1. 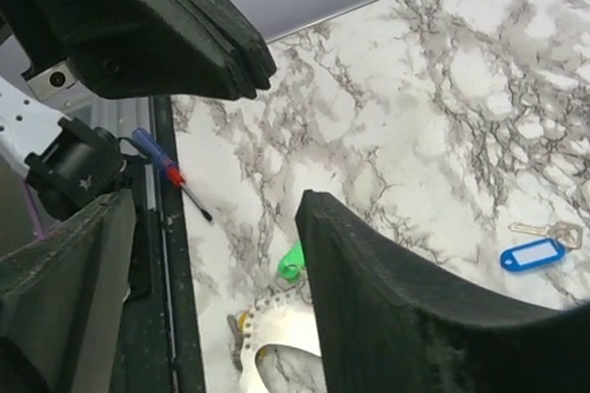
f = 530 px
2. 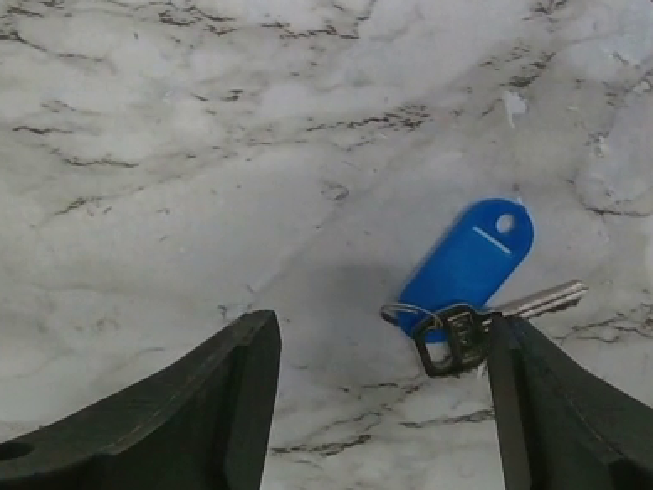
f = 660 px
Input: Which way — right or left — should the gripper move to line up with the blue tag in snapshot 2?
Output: Right
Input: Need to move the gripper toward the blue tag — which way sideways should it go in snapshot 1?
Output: Right
